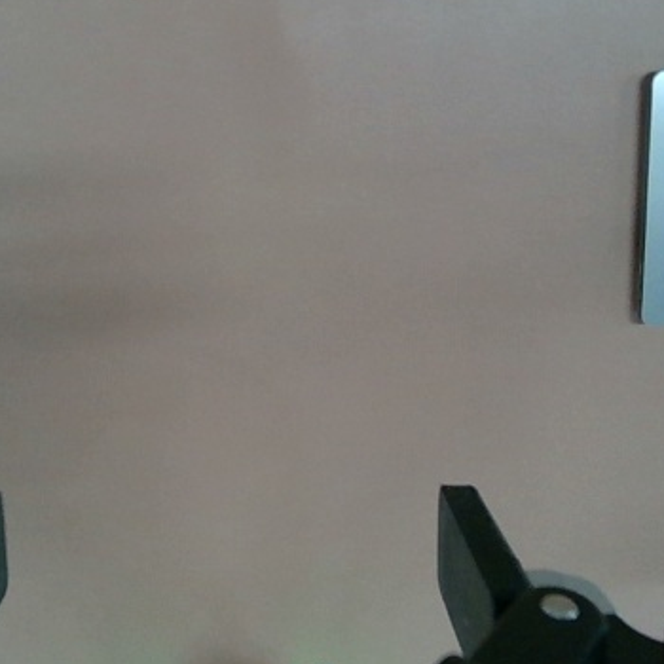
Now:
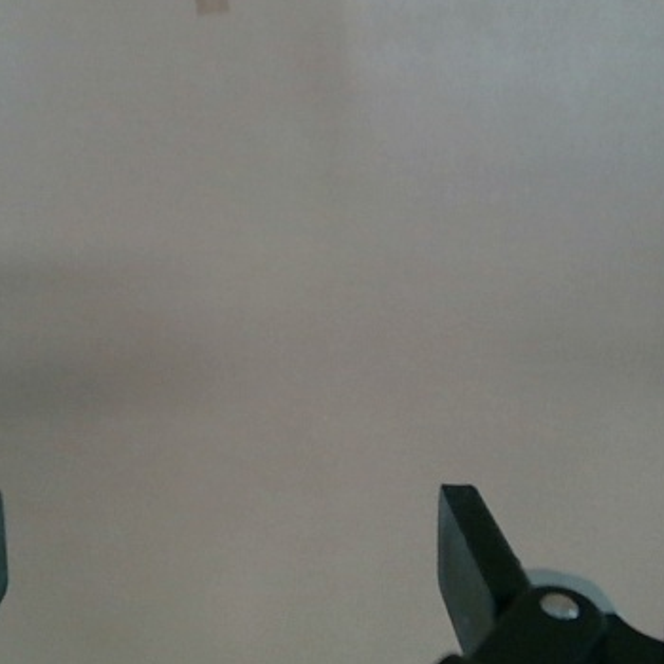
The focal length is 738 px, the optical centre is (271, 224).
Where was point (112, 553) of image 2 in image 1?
[104, 502]
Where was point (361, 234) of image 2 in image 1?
[307, 198]
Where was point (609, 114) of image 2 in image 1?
[539, 66]
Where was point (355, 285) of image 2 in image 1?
[305, 246]
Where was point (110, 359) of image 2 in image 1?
[82, 332]
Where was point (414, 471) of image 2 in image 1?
[377, 406]
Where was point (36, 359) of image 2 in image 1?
[13, 337]
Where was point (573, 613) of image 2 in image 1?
on the gripper
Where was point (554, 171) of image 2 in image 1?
[488, 125]
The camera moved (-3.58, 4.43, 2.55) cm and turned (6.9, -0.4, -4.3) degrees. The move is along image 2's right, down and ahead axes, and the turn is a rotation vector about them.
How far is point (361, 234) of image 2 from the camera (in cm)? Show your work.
Match in image 1: (307, 198)
Lens distortion: small
Corrected for the turn = (307, 198) rotated by (-6.9, 0.4, 4.3) degrees = (311, 290)
Shift in y = 290 − 234 = 56 px
Pixels from centre = 290 − 224 = 66 px
Depth = (focal length × move down − pixels from centre × move ahead) ÷ shift = (738 × 4.43 − 66 × 2.55) ÷ 56 = (3269.34 − 168.3) ÷ 56 = 3101.04 ÷ 56 = 55.4 cm
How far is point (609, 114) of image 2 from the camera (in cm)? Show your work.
Match in image 1: (539, 66)
Lens distortion: small
Corrected for the turn = (539, 66) rotated by (-6.9, 0.4, 4.3) degrees = (548, 177)
Shift in y = 177 − 114 = 63 px
Pixels from centre = 177 − 224 = -47 px
Depth = (focal length × move down − pixels from centre × move ahead) ÷ shift = (738 × 4.43 − (-47) × 2.55) ÷ 63 = (3269.34 − (-119.85)) ÷ 63 = 3389.19 ÷ 63 = 53.8 cm
